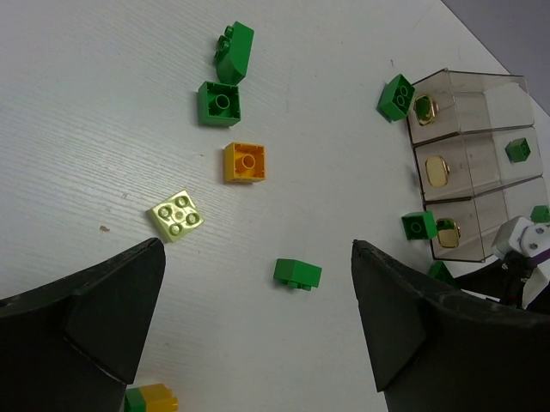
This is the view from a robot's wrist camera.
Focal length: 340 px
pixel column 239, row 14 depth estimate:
334 mm.
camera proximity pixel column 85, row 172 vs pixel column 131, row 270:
Pixel column 131, row 270.
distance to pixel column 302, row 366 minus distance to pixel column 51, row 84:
88 mm.
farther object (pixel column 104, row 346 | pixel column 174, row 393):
Pixel column 174, row 393.
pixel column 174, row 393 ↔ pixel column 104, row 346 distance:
207 mm.
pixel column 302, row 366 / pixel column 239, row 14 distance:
358 mm.
